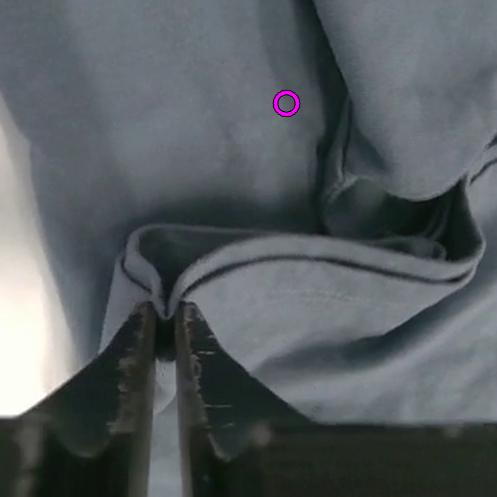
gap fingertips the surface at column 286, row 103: 65 millimetres.
